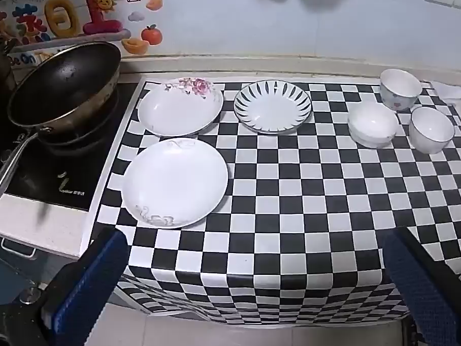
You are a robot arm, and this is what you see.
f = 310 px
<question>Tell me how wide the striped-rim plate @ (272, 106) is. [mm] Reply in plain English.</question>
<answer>To fit around the striped-rim plate @ (272, 106), the fingers should spread 171 millimetres.</answer>
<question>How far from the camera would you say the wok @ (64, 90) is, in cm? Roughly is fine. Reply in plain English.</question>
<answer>The distance from the camera to the wok @ (64, 90) is 65 centimetres.</answer>
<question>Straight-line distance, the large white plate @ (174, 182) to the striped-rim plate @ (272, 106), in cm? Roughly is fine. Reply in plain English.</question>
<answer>Measured in 3D, the distance from the large white plate @ (174, 182) to the striped-rim plate @ (272, 106) is 27 centimetres.</answer>
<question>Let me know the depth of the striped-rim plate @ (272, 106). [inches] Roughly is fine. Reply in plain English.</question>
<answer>The camera is separated from the striped-rim plate @ (272, 106) by 27 inches.</answer>
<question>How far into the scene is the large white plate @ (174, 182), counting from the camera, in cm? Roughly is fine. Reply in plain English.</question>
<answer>The large white plate @ (174, 182) lies at roughly 54 centimetres from the camera.</answer>
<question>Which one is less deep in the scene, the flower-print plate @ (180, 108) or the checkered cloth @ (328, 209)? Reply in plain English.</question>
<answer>In the comparison between the flower-print plate @ (180, 108) and the checkered cloth @ (328, 209), the closer to the camera is the checkered cloth.</answer>
